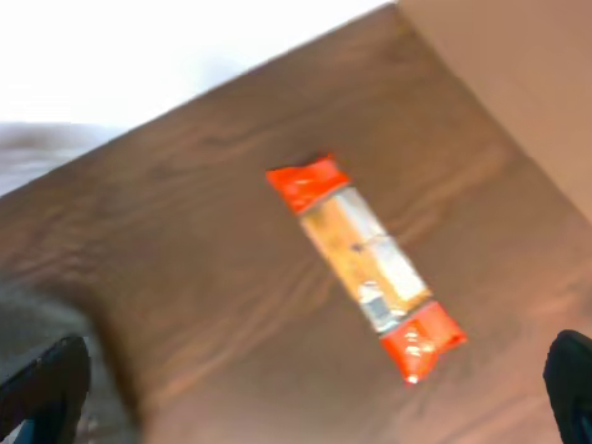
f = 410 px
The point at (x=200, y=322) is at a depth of 51.6 cm.
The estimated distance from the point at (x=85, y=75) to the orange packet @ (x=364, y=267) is 40.5 cm.
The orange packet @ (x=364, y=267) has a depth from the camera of 50.0 cm.
